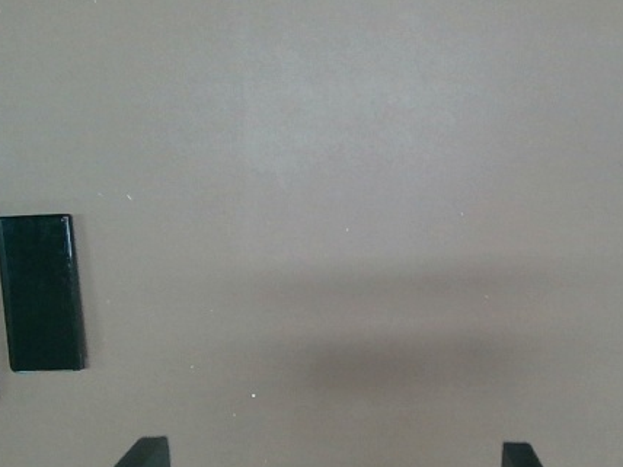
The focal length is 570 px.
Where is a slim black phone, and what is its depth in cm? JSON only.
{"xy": [34, 243], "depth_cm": 55.2}
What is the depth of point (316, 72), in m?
0.539
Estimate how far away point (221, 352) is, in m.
0.573
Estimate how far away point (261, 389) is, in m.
0.578
